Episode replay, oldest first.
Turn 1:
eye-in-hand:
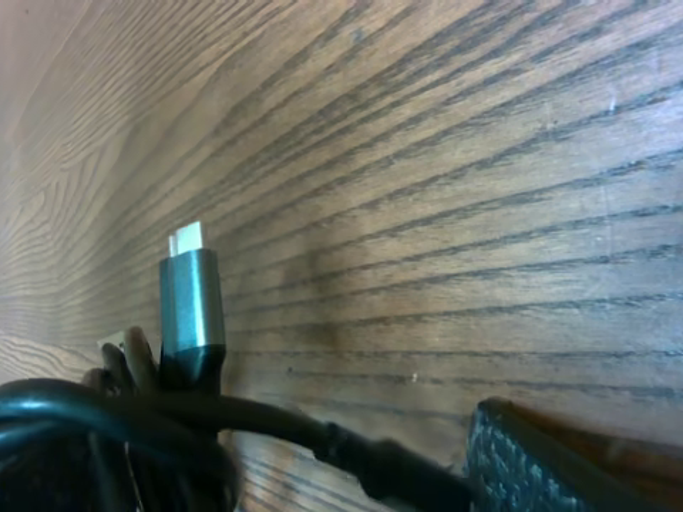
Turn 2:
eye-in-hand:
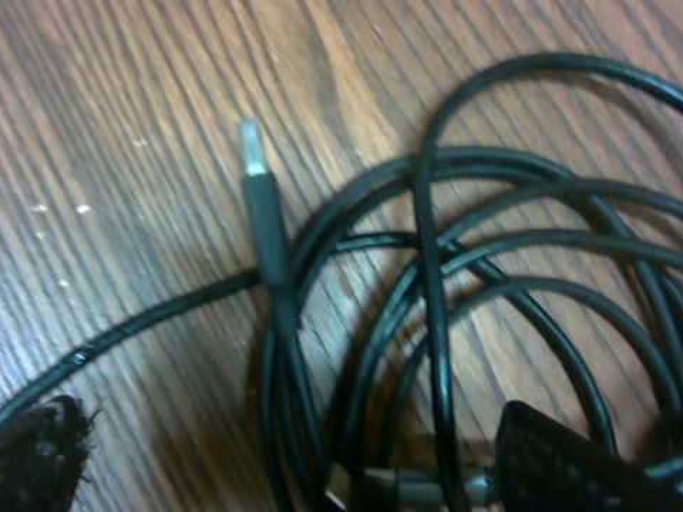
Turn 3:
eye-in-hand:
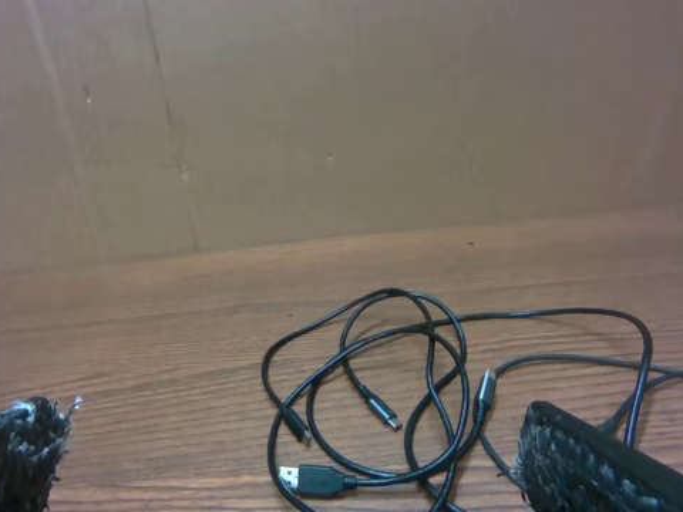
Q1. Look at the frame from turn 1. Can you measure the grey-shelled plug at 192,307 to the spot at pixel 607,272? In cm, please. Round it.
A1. My estimate is 8 cm.

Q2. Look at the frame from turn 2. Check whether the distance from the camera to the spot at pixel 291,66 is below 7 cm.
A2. No

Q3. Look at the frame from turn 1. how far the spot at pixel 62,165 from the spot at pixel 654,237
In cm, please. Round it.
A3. The distance is about 34 cm.

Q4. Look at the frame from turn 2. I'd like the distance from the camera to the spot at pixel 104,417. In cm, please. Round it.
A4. About 11 cm from the camera.

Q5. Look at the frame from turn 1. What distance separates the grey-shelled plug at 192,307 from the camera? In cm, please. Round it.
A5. The grey-shelled plug at 192,307 sits about 10 cm away.

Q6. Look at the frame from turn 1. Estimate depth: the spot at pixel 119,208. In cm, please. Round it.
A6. 23 cm, roughly.

